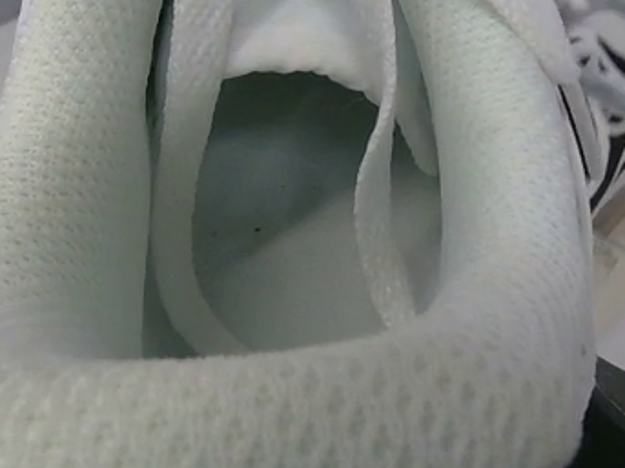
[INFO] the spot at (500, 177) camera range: 8.8cm.
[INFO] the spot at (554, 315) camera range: 7.8cm.
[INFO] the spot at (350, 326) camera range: 11.8cm.
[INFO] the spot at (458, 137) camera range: 9.3cm.
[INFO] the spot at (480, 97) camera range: 9.2cm.
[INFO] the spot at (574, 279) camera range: 8.3cm.
